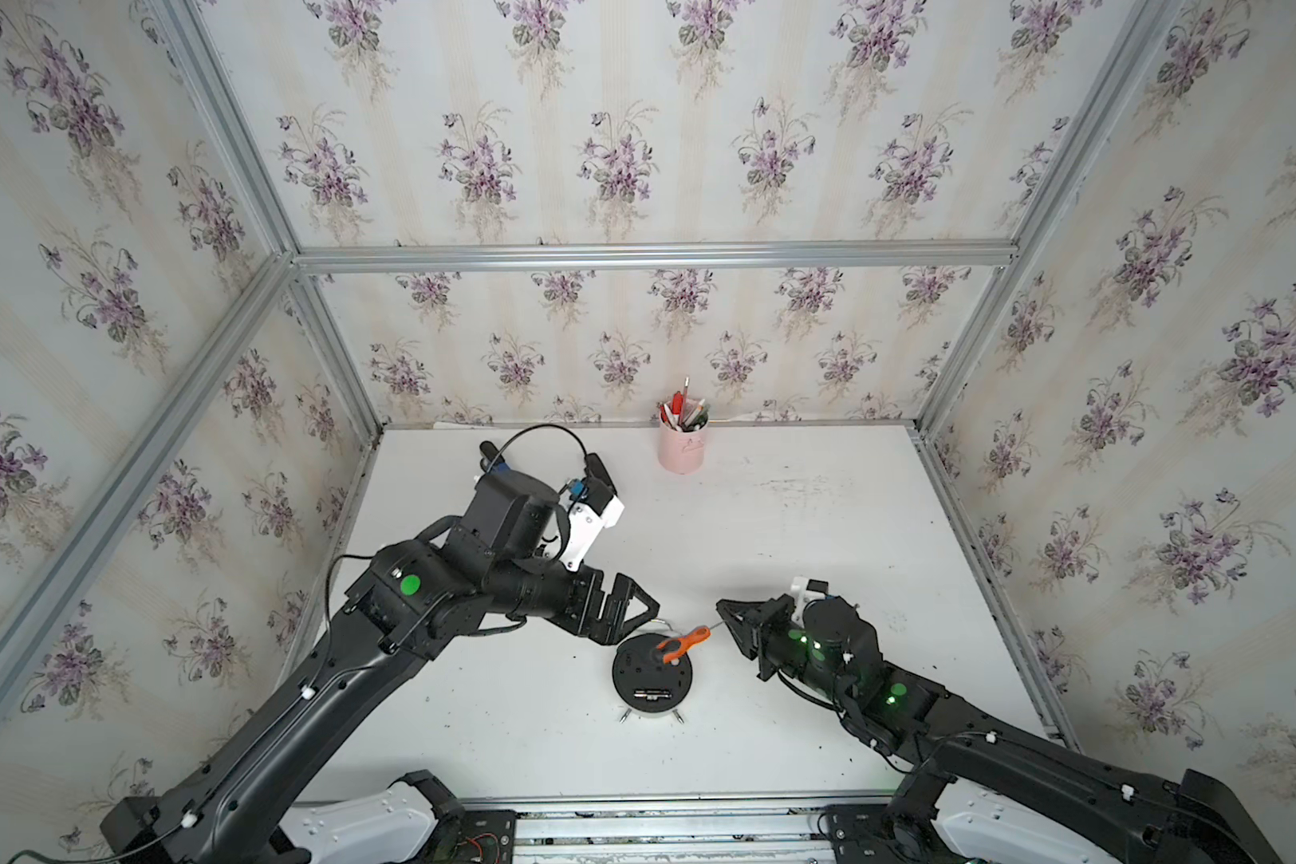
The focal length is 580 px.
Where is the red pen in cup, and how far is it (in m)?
(678, 398), 1.096 m
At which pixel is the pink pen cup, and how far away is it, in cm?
(682, 440), 108.5 cm
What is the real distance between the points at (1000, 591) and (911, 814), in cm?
55.3
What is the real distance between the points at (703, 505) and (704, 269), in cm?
43.0
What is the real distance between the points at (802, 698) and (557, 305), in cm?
76.8
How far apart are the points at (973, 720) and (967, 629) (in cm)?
46.3
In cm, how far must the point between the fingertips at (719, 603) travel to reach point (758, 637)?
10.2
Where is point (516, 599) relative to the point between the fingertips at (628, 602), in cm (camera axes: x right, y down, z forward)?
-9.8, -2.9, -12.4
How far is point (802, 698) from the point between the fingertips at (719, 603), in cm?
17.2
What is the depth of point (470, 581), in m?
0.44
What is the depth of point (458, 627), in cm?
45.1
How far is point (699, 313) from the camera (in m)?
1.08
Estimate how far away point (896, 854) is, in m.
0.73
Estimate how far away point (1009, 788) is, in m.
0.52
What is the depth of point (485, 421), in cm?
125.5
